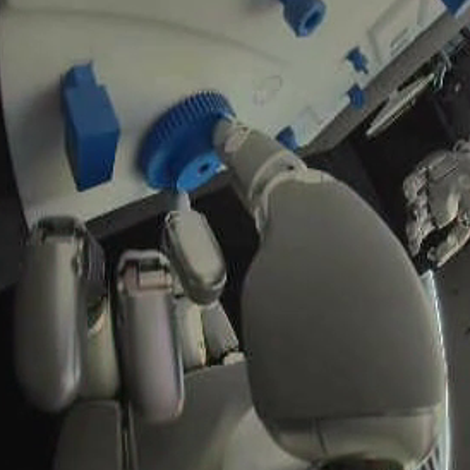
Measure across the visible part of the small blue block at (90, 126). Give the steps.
Physical span: about 3.3 cm
Opposite edges: (83, 65), (98, 184)
Span in pixels = sqrt((98 - 83)^2 + (184 - 65)^2) = 120 px
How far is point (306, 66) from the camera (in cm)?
15.7
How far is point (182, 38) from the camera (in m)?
0.077
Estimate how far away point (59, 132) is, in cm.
7.3
